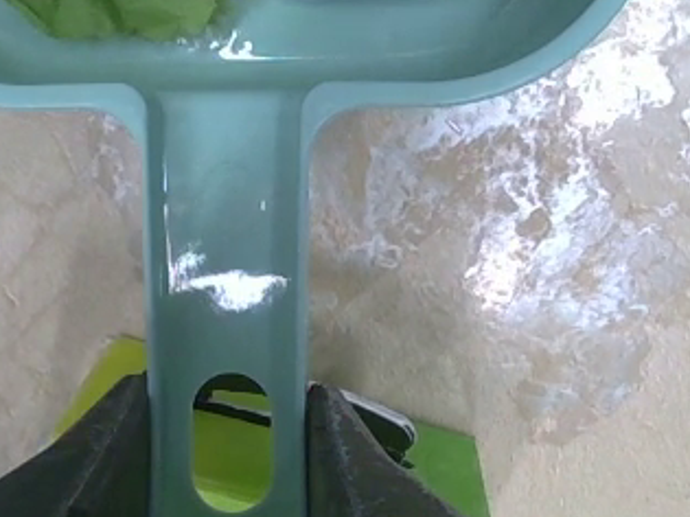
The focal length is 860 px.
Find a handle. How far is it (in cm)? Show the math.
Pixel: (228, 176)
Edge pixels: (150, 347), (305, 347)
Size in the image = 305 − 150 = 155 px
Physical size ≈ 2.5 cm
Depth = focal length × physical size / size in the image = 860 × 2.5 / 155 = 13.9 cm
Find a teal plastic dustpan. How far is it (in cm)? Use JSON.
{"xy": [228, 108], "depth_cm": 13.5}
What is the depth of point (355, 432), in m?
0.11
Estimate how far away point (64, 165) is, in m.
0.21
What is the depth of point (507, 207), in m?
0.20
